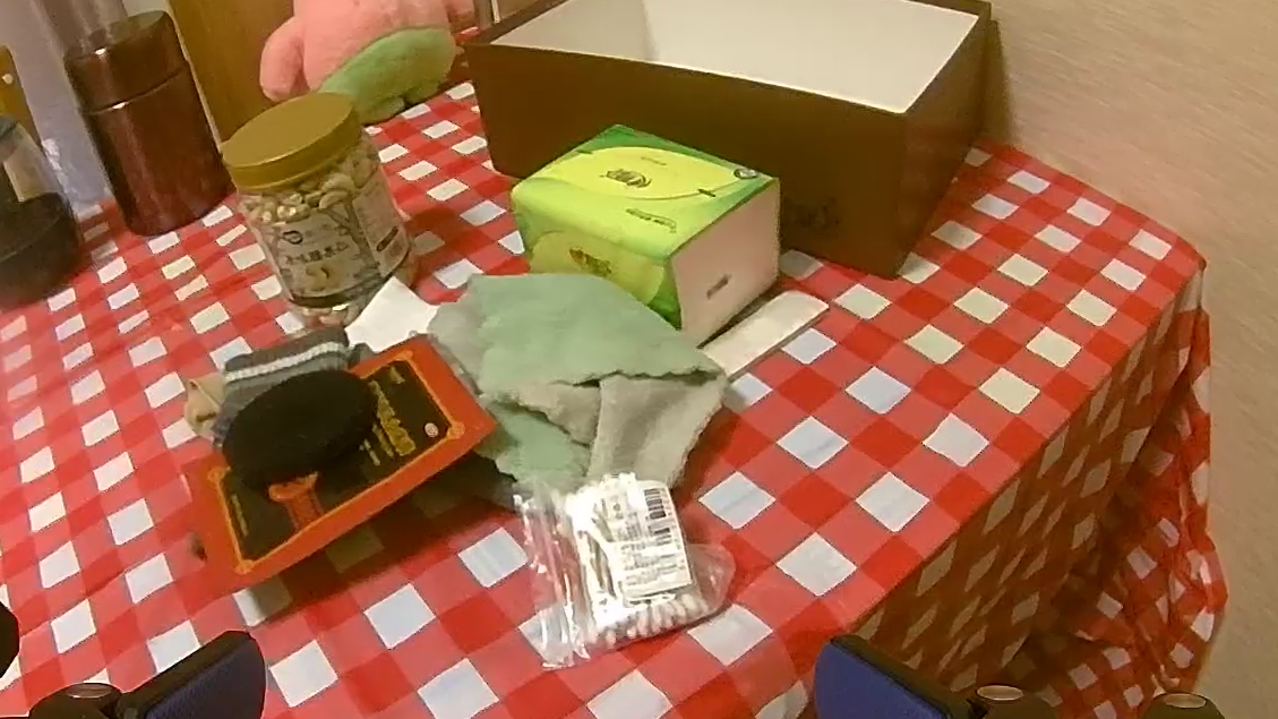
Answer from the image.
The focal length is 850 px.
1. Toward the brown canister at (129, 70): does the green cloth at (588, 383) go closer to the camera or farther from the camera?
farther
2. Relative to the gold lid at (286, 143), which way is the green cloth at (588, 383) in the photo: right or left?
right
3. Given that the green cloth at (588, 383) won't move, must the brown canister go left or right to reach it?
right
4. Imagine someone sliding the gold lid over to the tissue box at (663, 219). Right or left, in the image?
right
